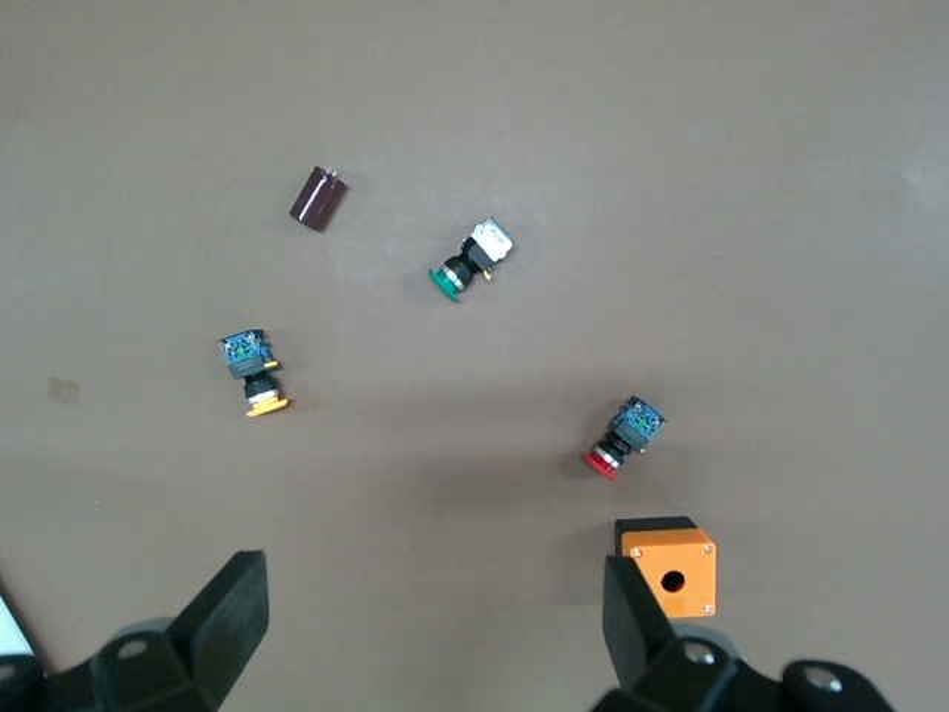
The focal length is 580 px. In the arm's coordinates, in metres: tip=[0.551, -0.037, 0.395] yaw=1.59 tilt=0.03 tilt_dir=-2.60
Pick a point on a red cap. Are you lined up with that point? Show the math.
Red cap: at (595, 460)
Spot straight below the gripper: (469, 383)
Offset right in the image: about 0.119 m
Offset up in the image: about -0.074 m
Image right, in the arm's axes = (cos(yaw), sin(yaw)) = (cos(1.59), sin(1.59)) = (-0.019, 1.000)
Image up, in the arm's axes = (-sin(yaw), cos(yaw)) = (-1.000, -0.019)
Move = offset right * image right + offset up * image up = 0.119 * (-0.019, 1.000) + (-0.074) * (-1.000, -0.019) = (0.072, 0.120) m
Goal = tip + move = (0.551, -0.037) + (0.072, 0.120) = (0.623, 0.083) m
Distance to move = sqrt(0.072^2 + 0.120^2) = 0.140 m
Lined up (within 0.02 m)? 0.140 >= 0.02, so no
